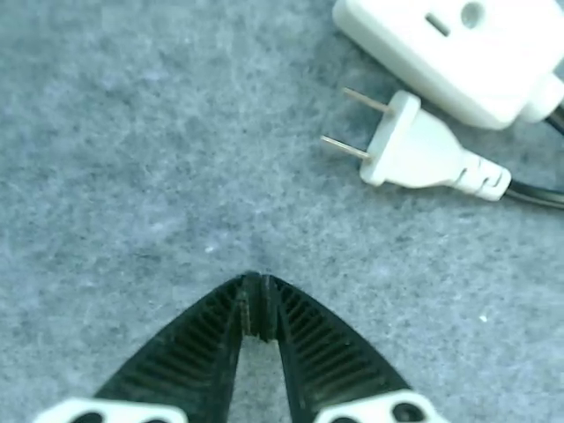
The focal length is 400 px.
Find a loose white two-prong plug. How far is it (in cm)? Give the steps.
Position in the image: (413, 153)
Edge pixels: (391, 183), (440, 121)
Apparent span = √((440 - 391)² + (183 - 121)²) = 79 px
Actual span ≈ 1.9 cm
Distance from the camera = focal length × actual span / apparent span = 400 × 1.9 / 79 = 9.6 cm
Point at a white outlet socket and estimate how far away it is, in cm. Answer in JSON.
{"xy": [459, 48], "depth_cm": 8.6}
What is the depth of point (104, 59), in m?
0.103
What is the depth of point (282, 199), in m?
0.114
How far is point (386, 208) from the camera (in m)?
0.116
